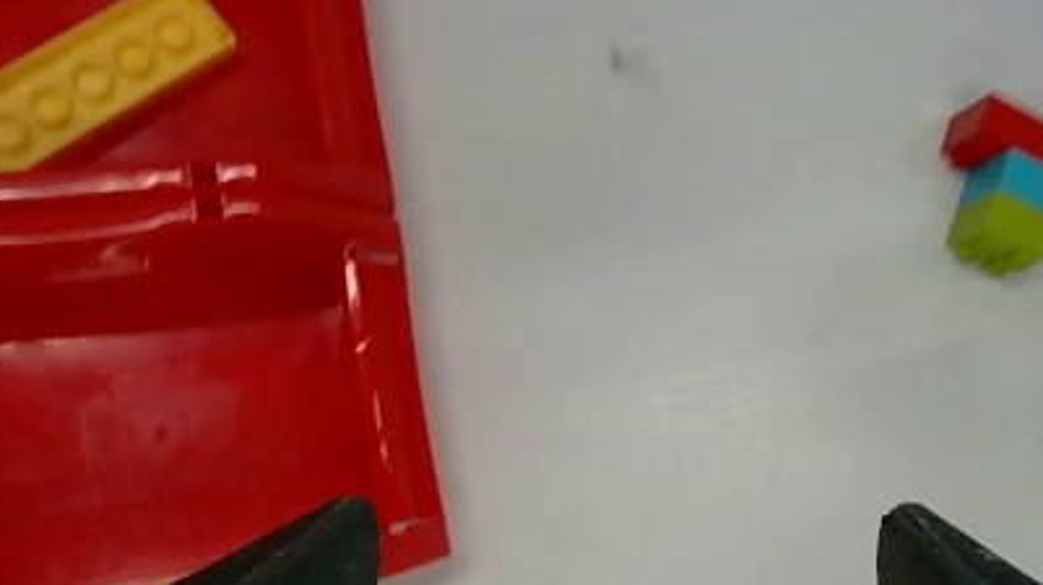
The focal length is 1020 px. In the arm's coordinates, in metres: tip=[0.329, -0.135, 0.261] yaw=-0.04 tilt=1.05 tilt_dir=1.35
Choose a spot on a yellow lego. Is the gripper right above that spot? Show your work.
Yellow lego: at (157, 37)
Spot straight below the gripper: (447, 539)
Gap right in the picture ≈ -0.108 m
Gap up in the picture ≈ 0.171 m
Picture right, in the arm's axes = (cos(yaw), sin(yaw)) = (cos(-0.04), sin(-0.04)) = (0.999, -0.040)
Picture up, in the arm's axes = (-sin(yaw), cos(yaw)) = (0.040, 0.999)
Move = gap right × picture right + gap up × picture up = -0.108 × (0.999, -0.040) + 0.171 × (0.040, 0.999) = (-0.101, 0.175) m
Target = tip + move = (0.329, -0.135) + (-0.101, 0.175) = (0.228, 0.040) m
Length of the move = √((-0.101)² + 0.175²) = 0.202 m
Lined up (within 0.02 m)? 0.202 ≥ 0.02, so no
